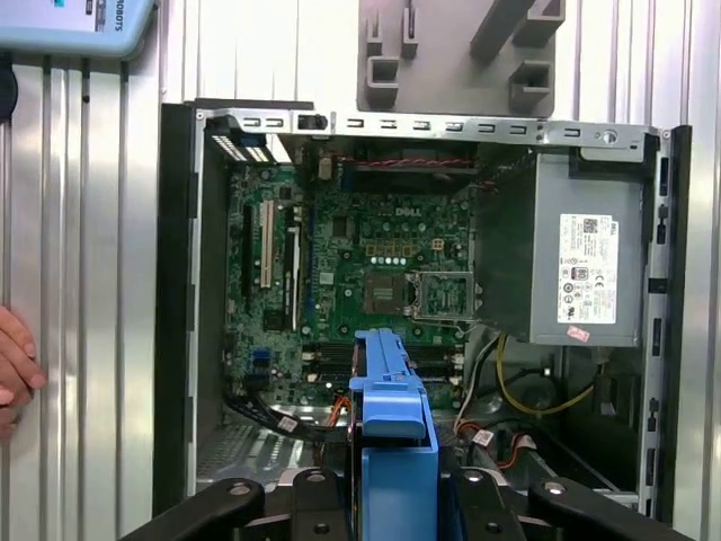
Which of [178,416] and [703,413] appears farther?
[703,413]

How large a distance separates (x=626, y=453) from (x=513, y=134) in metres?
0.248

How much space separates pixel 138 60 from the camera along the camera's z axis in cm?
46.5

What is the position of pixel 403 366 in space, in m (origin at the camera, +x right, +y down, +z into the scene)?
(0.019, 0.037, 0.180)

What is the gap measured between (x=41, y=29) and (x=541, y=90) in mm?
488

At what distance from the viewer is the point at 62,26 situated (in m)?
0.430

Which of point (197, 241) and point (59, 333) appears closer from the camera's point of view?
point (197, 241)

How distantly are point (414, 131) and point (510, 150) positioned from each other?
0.255ft

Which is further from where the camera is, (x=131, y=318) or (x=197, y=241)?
(x=131, y=318)

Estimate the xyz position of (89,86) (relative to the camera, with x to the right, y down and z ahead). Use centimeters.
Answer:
(-28.2, -19.9, 46.4)

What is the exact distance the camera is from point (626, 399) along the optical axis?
1.051 feet

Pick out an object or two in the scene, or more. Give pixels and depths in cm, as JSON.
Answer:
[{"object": "small pink tag", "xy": [579, 335], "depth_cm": 31.7}, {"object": "light-blue housing", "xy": [68, 24], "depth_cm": 43.0}, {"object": "green motherboard", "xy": [337, 293], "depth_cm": 45.4}, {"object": "grey power supply", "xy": [562, 247], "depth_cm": 31.6}]

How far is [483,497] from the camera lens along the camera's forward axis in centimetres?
10.3

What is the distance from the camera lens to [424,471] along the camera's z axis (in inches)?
4.91

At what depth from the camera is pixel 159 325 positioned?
0.295 metres

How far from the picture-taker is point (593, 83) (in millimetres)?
476

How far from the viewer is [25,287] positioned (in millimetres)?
466

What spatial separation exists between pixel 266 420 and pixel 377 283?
0.551 ft
